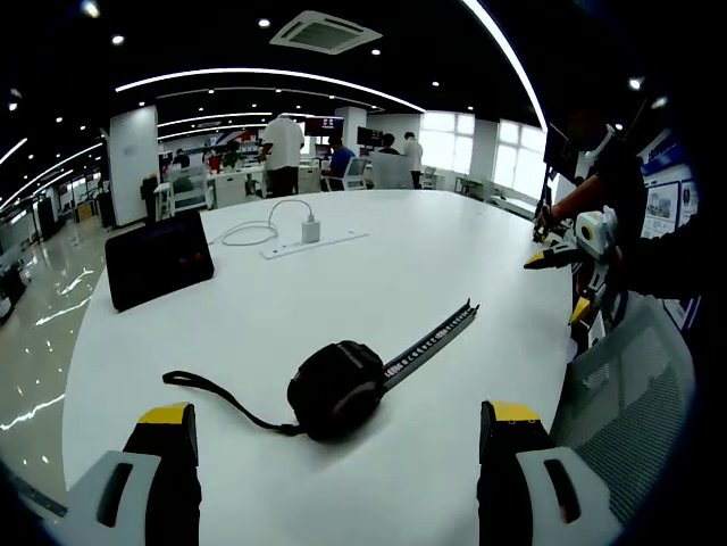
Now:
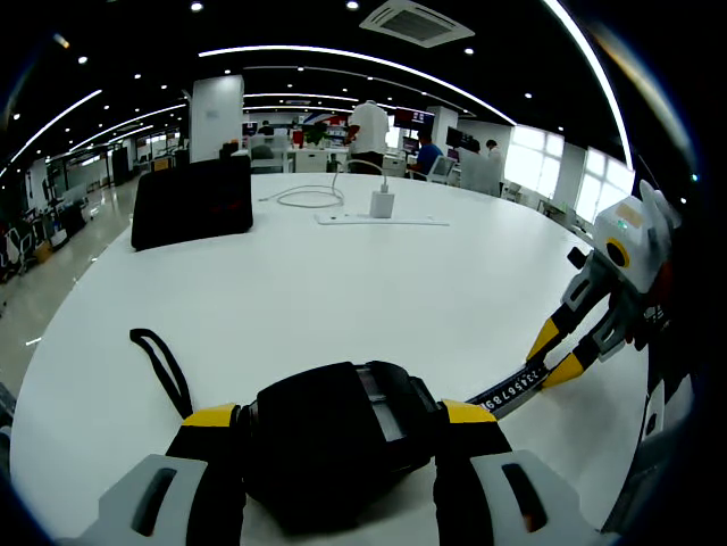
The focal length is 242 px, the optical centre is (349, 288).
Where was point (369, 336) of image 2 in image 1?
[330, 335]
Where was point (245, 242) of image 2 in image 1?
[214, 287]
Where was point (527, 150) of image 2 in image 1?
[439, 134]
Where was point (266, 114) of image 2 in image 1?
[179, 141]
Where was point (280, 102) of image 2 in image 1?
[192, 127]
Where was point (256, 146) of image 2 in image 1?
[176, 179]
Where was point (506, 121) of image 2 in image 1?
[415, 110]
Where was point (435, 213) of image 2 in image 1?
[356, 225]
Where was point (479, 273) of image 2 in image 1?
[398, 271]
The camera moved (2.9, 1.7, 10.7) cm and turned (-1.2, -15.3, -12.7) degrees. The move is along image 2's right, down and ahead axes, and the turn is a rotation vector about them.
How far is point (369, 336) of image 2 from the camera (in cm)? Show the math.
Match in image 1: (330, 335)
Lens distortion: small
Without the rotation = (330, 335) rotated by (1.2, 15.3, 12.7) degrees = (385, 332)
Disparity in x = 385 - 369 = 16 px
Pixels from centre = 385 - 349 = 36 px
Depth = (focal length * move right - pixels from centre * move ahead) / disparity = (242 * 2.9 - 36 * 10.7) / 16 = (701.8 - 385.2) / 16 = 316.6 / 16 = 19.8 cm
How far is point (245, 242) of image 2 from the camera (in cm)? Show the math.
Match in image 1: (214, 287)
Lens distortion: too large to triangulate
Estimated depth ≈ 33.0 cm
